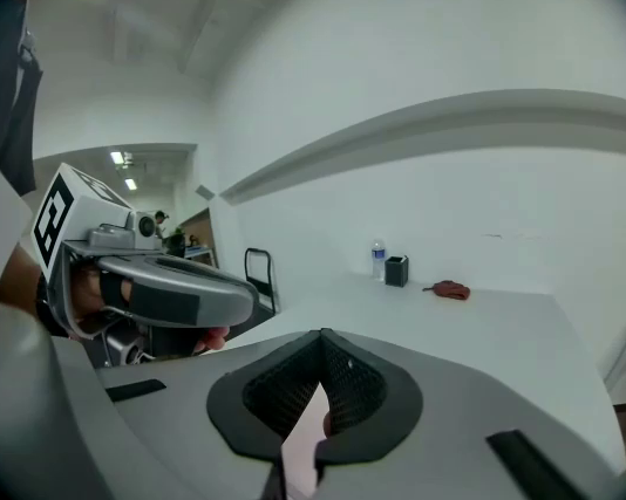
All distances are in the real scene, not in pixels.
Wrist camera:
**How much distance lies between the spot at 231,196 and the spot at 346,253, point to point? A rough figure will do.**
Approx. 1.58 meters

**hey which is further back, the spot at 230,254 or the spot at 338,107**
The spot at 230,254

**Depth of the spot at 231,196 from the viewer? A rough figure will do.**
Approx. 1.91 meters

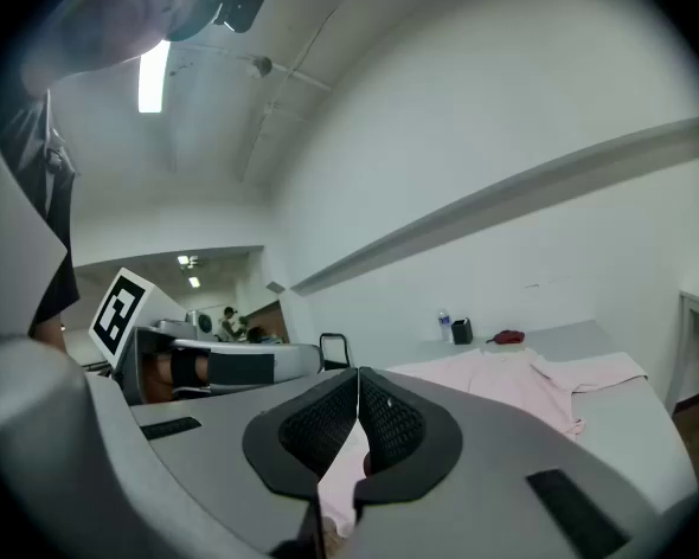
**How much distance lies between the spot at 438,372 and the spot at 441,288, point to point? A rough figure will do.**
Approx. 0.50 meters

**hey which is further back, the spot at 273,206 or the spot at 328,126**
The spot at 273,206

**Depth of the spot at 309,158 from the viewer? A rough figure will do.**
Approx. 1.58 meters

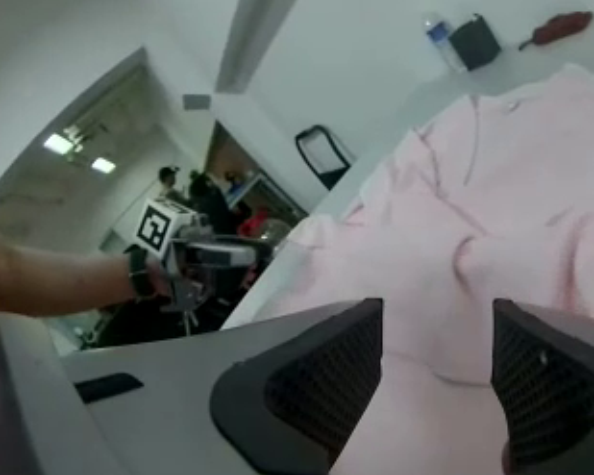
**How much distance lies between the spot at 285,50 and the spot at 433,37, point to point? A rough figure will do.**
Approx. 0.89 meters

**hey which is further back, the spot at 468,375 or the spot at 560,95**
The spot at 560,95

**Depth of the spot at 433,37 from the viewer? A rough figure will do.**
Approx. 0.64 meters

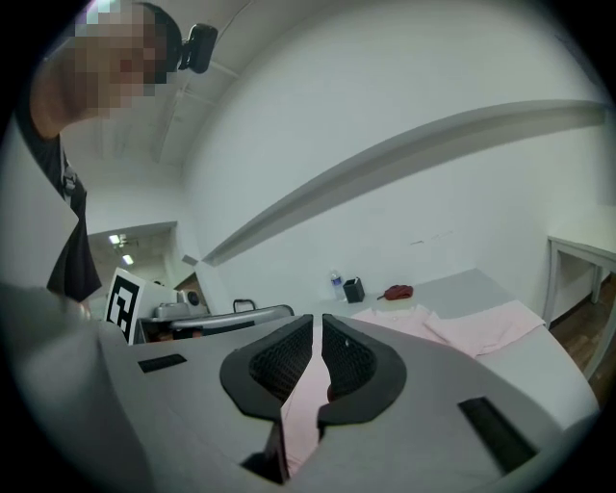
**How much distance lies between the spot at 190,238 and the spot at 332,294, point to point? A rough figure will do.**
Approx. 2.03 meters

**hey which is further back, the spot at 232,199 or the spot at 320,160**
The spot at 232,199

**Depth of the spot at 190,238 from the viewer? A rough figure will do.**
Approx. 1.68 meters

